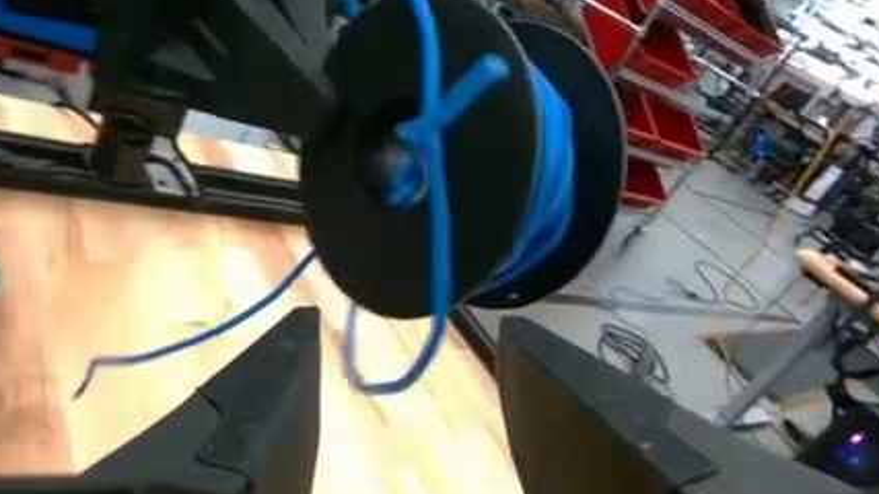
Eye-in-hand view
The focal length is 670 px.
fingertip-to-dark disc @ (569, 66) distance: 0.068 m.
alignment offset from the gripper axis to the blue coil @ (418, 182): Right: 0.003 m, then up: 0.018 m.
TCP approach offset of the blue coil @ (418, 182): 0.030 m.
